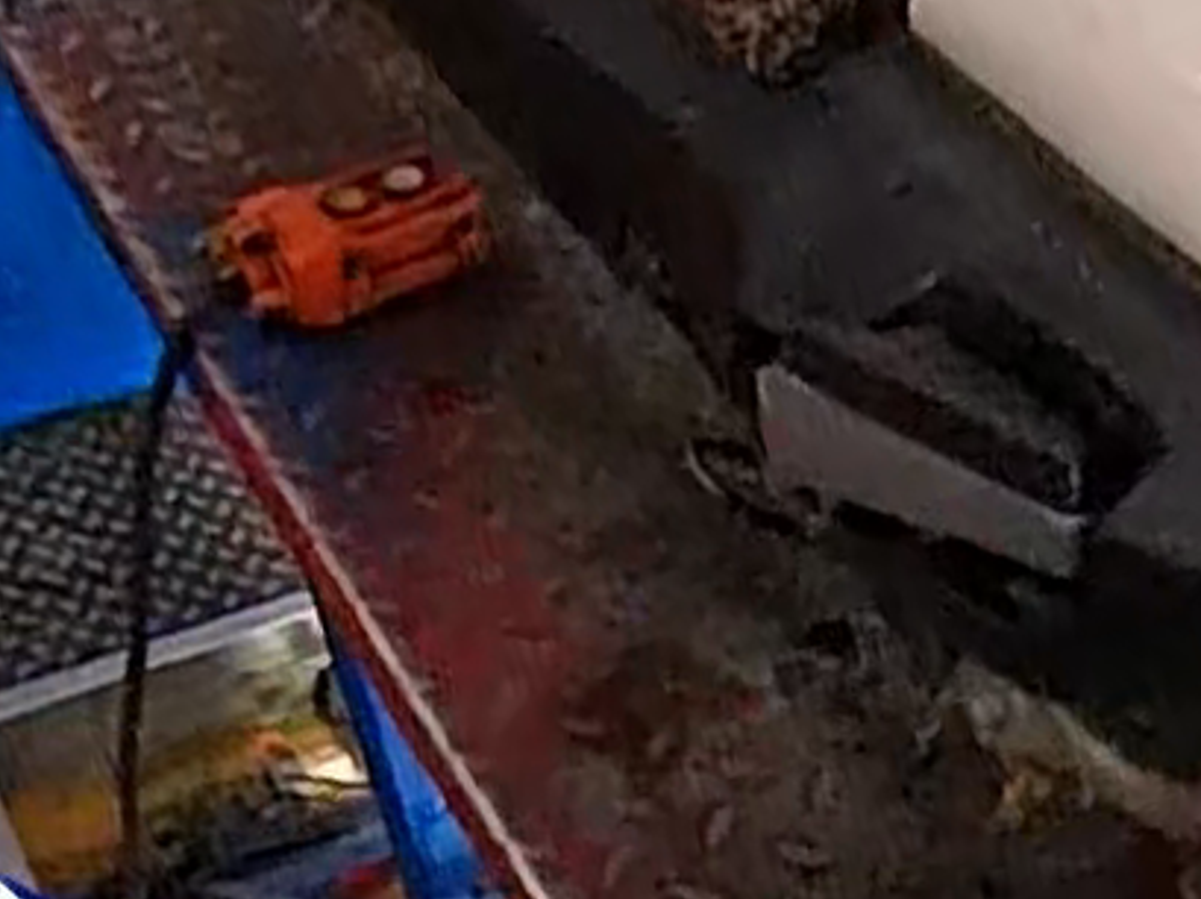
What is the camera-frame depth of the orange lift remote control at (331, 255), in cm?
97.5
